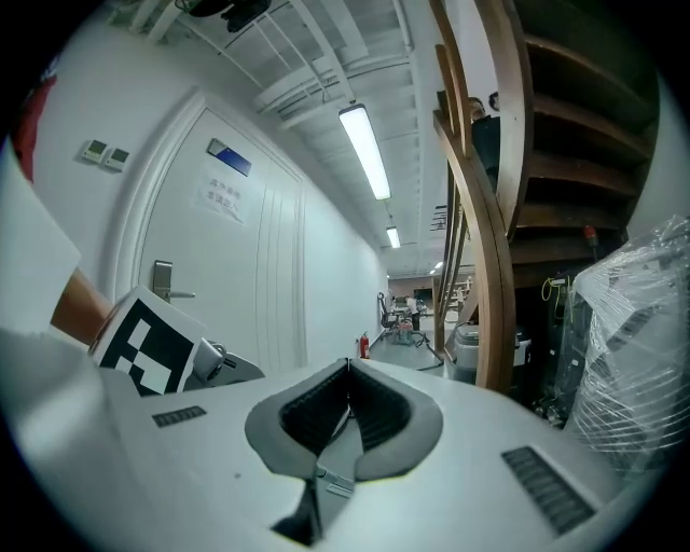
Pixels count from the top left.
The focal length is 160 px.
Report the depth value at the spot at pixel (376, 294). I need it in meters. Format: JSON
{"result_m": 3.49}
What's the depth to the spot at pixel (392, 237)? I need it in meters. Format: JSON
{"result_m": 3.09}
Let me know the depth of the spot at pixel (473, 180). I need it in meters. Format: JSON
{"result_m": 0.73}
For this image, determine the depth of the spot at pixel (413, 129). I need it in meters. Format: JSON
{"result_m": 1.26}
